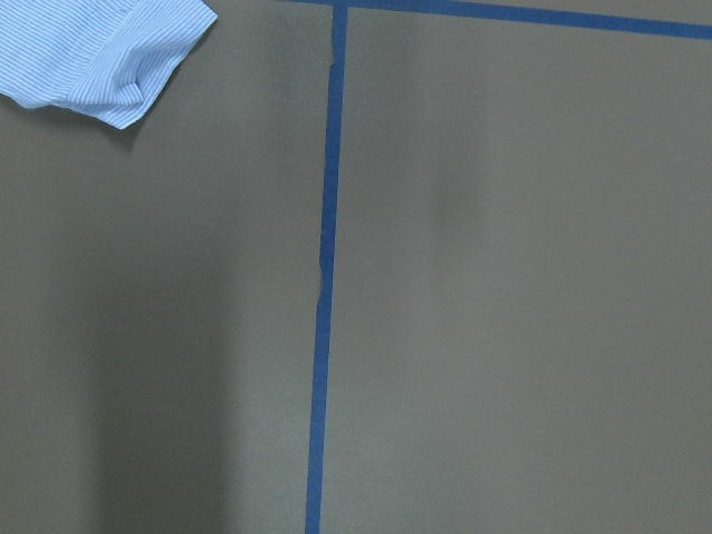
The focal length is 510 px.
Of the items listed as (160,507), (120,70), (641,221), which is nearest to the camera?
(120,70)

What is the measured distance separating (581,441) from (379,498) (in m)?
0.148

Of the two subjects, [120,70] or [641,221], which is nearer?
[120,70]

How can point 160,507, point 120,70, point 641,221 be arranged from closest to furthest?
point 120,70 < point 160,507 < point 641,221

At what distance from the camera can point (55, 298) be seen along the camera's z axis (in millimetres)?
334

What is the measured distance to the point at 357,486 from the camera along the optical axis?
0.353 meters

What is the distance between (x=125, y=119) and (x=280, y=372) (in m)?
0.192

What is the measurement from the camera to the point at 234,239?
34.3 cm

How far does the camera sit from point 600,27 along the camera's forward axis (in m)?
0.359

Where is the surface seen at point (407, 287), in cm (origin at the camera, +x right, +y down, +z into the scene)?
(3.4, 1.5, 35.2)

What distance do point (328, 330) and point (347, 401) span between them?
5.0 cm

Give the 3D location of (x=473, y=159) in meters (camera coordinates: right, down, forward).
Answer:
(0.080, -0.073, 0.354)

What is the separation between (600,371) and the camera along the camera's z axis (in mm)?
365

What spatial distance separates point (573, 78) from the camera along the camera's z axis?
0.358 m

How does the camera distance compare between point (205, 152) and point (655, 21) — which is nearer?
point (205, 152)

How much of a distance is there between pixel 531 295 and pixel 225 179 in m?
0.224

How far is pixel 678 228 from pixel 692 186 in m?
0.032

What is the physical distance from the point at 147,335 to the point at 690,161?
396 mm

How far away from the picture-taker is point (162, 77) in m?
0.333

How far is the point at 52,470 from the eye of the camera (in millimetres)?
337

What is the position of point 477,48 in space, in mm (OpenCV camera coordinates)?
(82, -149, 352)

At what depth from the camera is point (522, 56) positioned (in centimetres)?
35.5

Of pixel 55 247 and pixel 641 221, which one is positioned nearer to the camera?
pixel 55 247
